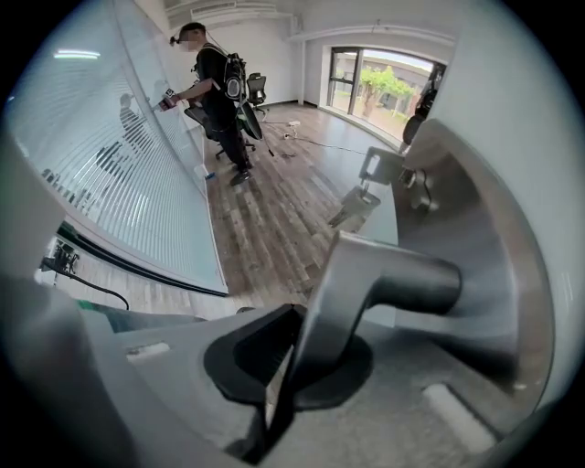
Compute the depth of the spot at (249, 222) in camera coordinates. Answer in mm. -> The camera is 1280 mm from the spot at (249, 222).
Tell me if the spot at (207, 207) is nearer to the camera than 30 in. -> no
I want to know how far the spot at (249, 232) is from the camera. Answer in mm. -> Roughly 1231 mm from the viewpoint.
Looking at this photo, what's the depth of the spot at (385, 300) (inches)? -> Roughly 2.4 in.
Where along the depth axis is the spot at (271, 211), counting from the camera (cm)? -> 134.4 cm, roughly.
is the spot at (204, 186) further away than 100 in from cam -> no
